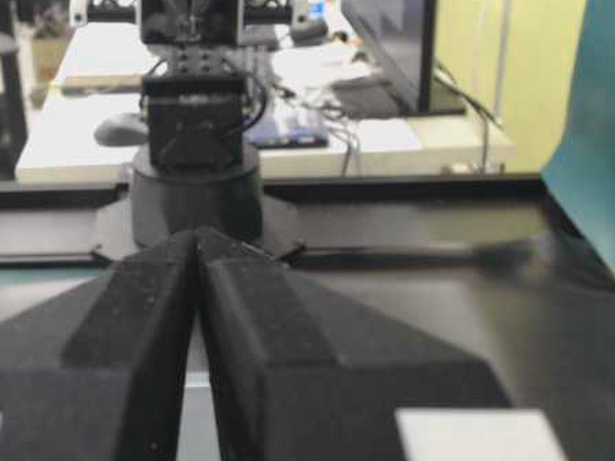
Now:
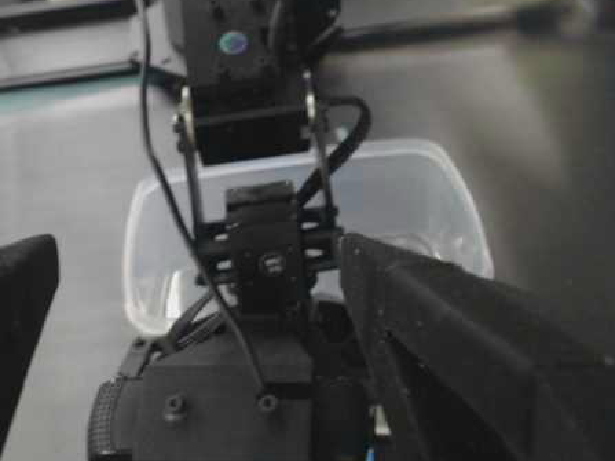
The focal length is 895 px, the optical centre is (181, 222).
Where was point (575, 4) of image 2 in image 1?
[532, 250]
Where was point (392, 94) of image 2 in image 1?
hidden
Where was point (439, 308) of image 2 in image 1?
on the gripper
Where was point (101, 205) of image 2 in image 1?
hidden
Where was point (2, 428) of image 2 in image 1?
on the gripper
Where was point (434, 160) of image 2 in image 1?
hidden
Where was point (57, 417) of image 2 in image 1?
out of view
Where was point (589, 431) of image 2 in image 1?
on the gripper
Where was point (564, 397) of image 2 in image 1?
on the gripper
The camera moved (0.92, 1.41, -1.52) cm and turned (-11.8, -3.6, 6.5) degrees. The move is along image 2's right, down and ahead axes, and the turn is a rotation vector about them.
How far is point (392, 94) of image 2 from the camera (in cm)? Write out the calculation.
In image 1: hidden, so can't triangulate
Estimated depth: about 68.3 cm
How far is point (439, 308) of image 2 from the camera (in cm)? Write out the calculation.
In image 1: it moves with the camera, so can't triangulate
Estimated depth: about 10.7 cm
